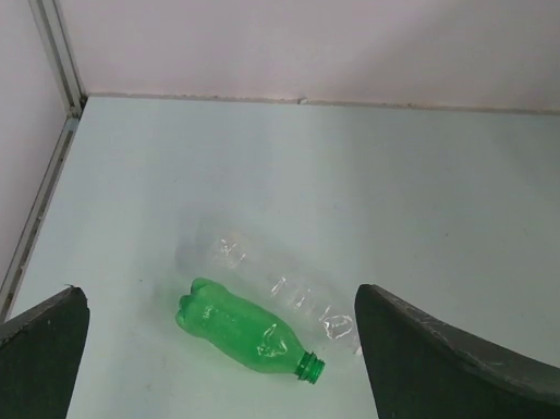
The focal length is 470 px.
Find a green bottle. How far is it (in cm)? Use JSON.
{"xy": [226, 320], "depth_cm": 47.1}
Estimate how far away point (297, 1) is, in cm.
63.4
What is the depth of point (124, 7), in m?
0.655
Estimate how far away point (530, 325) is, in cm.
52.2
